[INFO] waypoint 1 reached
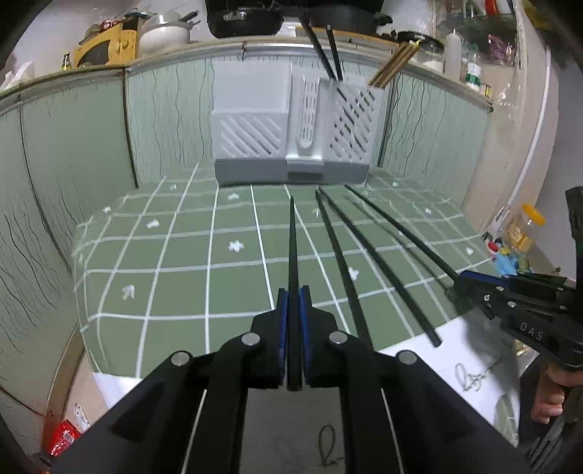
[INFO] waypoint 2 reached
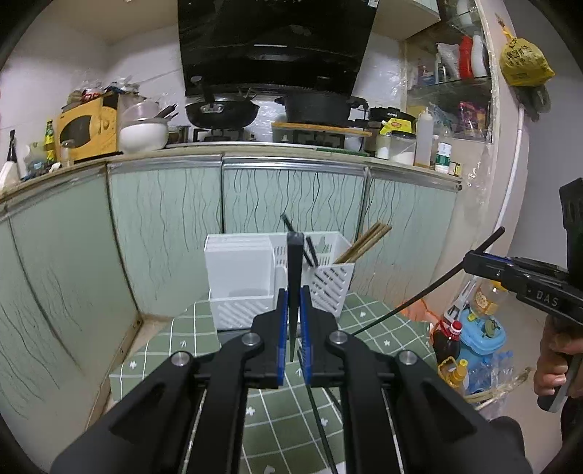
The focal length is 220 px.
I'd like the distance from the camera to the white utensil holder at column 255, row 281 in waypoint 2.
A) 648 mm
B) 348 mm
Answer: B) 348 mm
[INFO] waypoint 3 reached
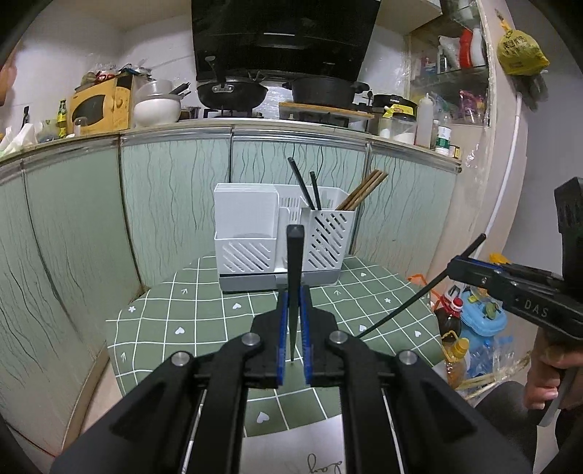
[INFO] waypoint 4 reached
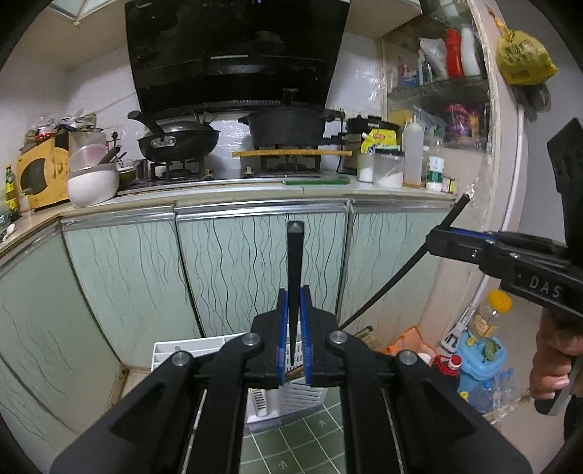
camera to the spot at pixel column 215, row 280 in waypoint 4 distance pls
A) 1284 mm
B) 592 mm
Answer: B) 592 mm
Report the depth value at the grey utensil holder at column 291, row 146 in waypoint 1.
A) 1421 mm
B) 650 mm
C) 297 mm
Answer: C) 297 mm
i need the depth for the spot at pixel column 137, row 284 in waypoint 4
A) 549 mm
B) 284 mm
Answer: A) 549 mm
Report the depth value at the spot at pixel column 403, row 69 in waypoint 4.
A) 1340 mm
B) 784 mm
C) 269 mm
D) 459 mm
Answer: B) 784 mm
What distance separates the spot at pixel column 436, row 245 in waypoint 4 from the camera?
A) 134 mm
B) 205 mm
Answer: A) 134 mm
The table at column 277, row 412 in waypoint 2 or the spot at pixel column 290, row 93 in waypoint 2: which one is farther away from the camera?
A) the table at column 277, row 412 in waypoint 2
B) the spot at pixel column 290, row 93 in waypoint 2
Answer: B) the spot at pixel column 290, row 93 in waypoint 2
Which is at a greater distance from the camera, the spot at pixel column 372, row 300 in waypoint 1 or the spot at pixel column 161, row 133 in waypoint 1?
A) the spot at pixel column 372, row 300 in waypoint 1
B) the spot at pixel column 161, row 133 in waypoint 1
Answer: B) the spot at pixel column 161, row 133 in waypoint 1
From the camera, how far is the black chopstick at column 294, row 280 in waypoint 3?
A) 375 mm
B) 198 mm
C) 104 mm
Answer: C) 104 mm
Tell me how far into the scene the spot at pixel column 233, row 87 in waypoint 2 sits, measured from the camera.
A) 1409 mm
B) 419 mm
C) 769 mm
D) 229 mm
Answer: C) 769 mm
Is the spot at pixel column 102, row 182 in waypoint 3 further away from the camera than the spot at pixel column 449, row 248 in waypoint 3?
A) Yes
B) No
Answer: B) No
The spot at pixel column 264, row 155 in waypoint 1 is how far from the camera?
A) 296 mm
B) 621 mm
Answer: A) 296 mm
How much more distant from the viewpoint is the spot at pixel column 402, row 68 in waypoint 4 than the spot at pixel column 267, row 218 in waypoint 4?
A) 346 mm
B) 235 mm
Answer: B) 235 mm
